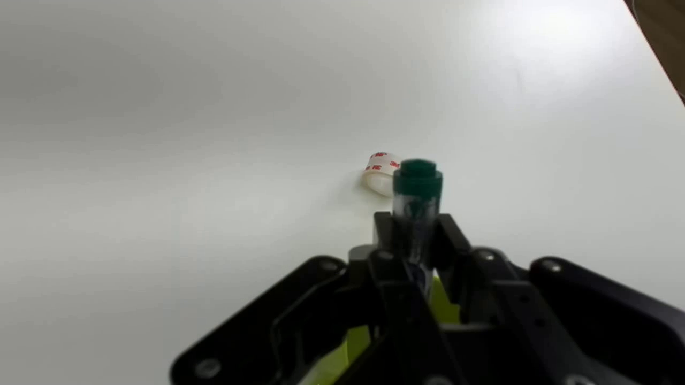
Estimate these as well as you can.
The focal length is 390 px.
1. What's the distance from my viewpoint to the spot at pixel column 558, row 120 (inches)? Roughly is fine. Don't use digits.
Eighteen inches
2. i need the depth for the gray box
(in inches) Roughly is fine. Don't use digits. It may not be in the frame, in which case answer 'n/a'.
n/a
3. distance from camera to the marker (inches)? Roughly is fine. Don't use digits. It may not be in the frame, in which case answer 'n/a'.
Six inches
